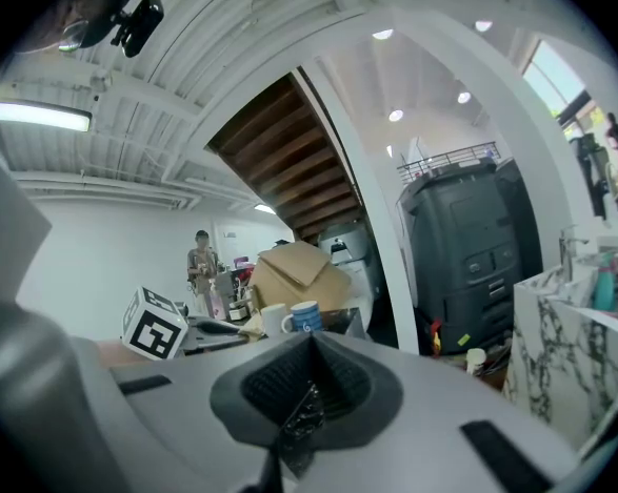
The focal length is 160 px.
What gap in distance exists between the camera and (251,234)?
11.924 feet

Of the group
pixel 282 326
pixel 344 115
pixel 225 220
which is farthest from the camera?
pixel 225 220

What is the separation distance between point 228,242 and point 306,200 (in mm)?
1839

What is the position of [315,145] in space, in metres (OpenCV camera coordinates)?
(0.070, -1.209, 1.719)

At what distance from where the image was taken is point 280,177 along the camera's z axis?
2.09m

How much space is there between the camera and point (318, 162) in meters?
1.83

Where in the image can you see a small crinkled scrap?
(300, 412)

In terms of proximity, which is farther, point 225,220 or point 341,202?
point 225,220

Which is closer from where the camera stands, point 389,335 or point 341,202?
point 389,335

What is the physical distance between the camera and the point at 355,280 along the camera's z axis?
3.681ft

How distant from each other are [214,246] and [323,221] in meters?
2.09

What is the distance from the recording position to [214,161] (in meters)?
1.78

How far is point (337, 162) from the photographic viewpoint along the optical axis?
6.094 ft

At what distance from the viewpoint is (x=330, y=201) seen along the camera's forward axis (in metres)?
2.35

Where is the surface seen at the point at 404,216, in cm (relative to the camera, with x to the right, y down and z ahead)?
(59.5, -19.4, 88.9)

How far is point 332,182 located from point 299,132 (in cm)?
76.7

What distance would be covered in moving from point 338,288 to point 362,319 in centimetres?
21.2

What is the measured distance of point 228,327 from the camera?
26.1cm
